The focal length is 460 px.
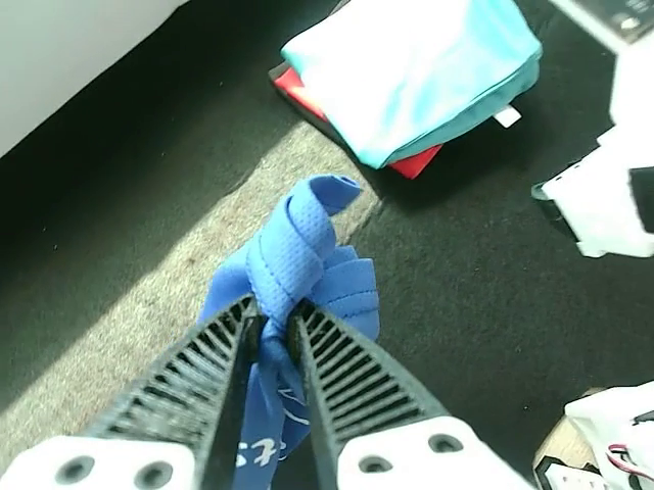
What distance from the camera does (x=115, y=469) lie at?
0.225 ft

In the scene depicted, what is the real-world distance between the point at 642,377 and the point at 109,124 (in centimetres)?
52.2

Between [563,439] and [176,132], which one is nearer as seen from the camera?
[563,439]

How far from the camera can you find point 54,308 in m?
0.447

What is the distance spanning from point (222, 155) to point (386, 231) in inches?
7.64

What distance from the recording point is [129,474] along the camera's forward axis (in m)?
0.068

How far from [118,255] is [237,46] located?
0.257 metres

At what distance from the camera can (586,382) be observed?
336 mm

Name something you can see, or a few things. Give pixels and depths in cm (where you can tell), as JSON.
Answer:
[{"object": "table", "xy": [480, 277], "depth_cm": 39.1}, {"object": "blue shirt", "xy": [307, 251]}]

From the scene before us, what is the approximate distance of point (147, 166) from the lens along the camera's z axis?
0.480 meters

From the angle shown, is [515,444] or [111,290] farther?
[111,290]

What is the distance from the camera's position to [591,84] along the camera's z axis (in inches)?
18.14

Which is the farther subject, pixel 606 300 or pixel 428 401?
pixel 606 300

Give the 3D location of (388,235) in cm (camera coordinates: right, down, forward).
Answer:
(5.9, -0.5, 43.0)

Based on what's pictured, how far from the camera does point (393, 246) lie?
42.3cm

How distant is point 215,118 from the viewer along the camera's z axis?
496 millimetres

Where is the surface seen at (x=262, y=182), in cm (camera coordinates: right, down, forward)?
(-6.6, -6.1, 47.9)
